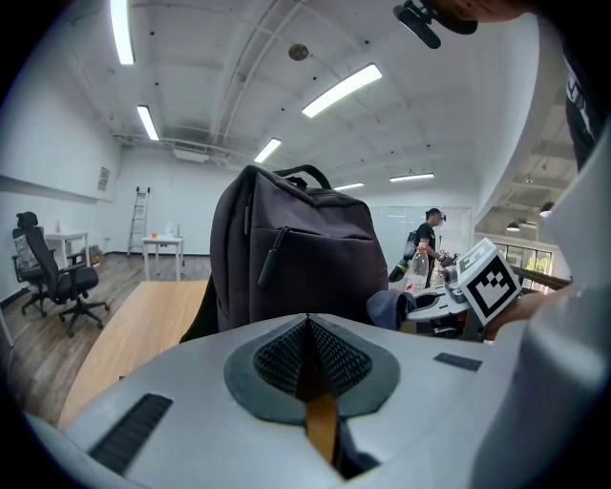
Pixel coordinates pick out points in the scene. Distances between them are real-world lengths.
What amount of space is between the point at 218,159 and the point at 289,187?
446.9cm

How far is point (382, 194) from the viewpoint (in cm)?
494.2

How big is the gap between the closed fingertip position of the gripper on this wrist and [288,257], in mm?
57

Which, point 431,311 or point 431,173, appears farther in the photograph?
point 431,173

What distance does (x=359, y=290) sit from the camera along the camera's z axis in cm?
18.8

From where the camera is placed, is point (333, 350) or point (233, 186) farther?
point (233, 186)

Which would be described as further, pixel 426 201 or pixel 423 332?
pixel 426 201

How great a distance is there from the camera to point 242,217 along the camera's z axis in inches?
5.75

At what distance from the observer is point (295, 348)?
0.087 m

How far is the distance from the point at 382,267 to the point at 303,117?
12.603 feet

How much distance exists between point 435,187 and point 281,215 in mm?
5814

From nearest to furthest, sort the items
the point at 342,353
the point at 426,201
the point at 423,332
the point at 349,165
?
the point at 342,353, the point at 423,332, the point at 426,201, the point at 349,165

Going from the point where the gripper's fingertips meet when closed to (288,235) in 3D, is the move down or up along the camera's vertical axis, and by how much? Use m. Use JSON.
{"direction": "up", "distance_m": 0.062}

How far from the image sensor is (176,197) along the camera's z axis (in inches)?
123.30

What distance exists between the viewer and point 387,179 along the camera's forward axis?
187.57 inches

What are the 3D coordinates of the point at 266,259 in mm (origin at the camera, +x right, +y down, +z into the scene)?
(-36, 14, 130)

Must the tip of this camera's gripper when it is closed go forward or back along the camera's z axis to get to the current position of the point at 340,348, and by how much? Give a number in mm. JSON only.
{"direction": "back", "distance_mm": 38}

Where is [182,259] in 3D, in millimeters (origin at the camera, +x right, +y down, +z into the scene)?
(-2301, 283, 2213)

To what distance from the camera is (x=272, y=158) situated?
435.5 centimetres

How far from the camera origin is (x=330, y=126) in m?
2.936

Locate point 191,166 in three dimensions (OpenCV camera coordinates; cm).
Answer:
(-332.5, -225.5, 324.2)

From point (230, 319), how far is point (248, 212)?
116mm

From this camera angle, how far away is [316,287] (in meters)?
0.154

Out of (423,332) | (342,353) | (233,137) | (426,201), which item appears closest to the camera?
(342,353)

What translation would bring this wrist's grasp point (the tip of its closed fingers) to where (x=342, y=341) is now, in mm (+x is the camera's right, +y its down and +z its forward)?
(13, 2, -38)

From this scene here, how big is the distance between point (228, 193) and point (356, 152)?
4.926 meters

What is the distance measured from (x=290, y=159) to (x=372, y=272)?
5482 millimetres
